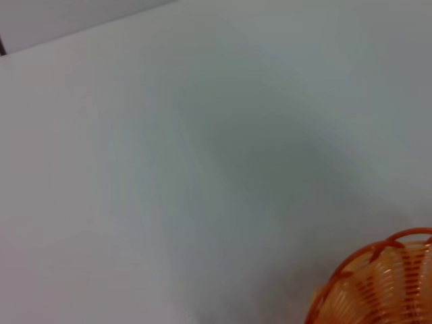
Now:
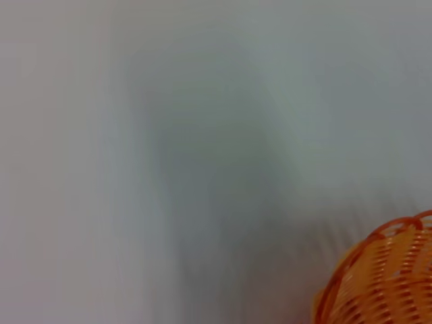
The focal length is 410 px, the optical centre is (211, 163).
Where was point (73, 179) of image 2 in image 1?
[195, 229]
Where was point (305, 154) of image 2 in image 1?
[377, 132]
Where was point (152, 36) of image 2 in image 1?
[206, 85]
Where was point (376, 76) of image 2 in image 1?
[415, 29]
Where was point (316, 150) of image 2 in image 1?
[386, 123]
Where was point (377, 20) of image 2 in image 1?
out of view
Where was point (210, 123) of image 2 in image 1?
[282, 139]
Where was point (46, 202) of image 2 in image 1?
[183, 255]
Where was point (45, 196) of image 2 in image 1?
[181, 251]
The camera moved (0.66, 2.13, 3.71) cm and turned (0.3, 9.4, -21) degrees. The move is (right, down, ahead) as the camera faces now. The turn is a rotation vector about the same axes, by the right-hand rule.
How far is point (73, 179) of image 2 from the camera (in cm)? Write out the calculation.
In image 1: (195, 229)
Lens distortion: small
With the camera's turn undone = (195, 229) rotated by (-0.3, -9.4, 21) degrees = (104, 210)
Parallax in x = 104 - 73 = 31 px
Pixels from centre = 104 - 211 = -107 px
Depth = (focal length × move right - pixels from centre × move ahead) / parallax = (410 × 0.66 - (-107) × 3.71) / 31 = (270.6 - (-396.97)) / 31 = 667.57 / 31 = 21.5 cm
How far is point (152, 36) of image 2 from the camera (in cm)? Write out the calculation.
In image 1: (206, 85)
Lens distortion: small
With the camera's turn undone = (206, 85) rotated by (-0.3, -9.4, 21) degrees = (168, 78)
Parallax in y = 78 - 36 = 42 px
Pixels from centre = 78 - 163 = -85 px
Depth = (focal length × move down - pixels from centre × move ahead) / parallax = (410 × 2.13 - (-85) × 3.71) / 42 = (873.3 - (-315.35)) / 42 = 1188.65 / 42 = 28.3 cm
